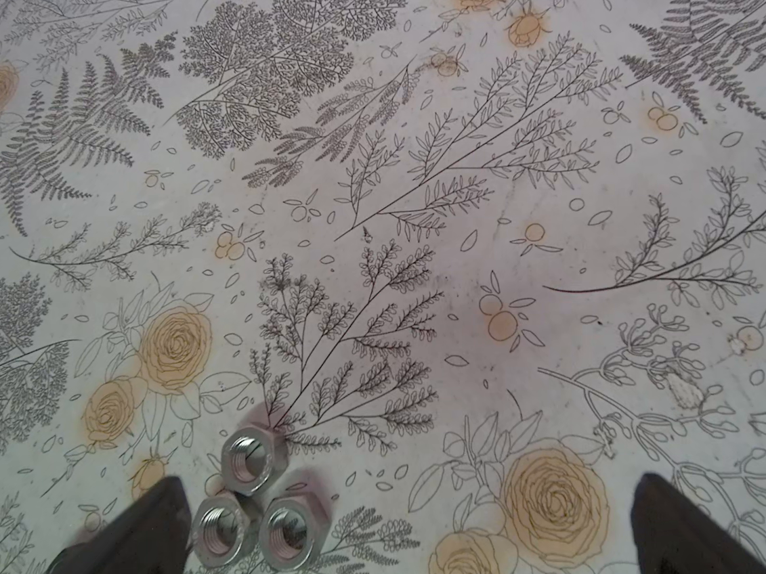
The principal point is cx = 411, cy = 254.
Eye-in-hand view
From the spot where the gripper fingertips meet, where is the silver nut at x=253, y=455? I want three numbers in centimetres, along the camera axes x right, y up, z backward.
(-6.9, -3.4, -10.3)

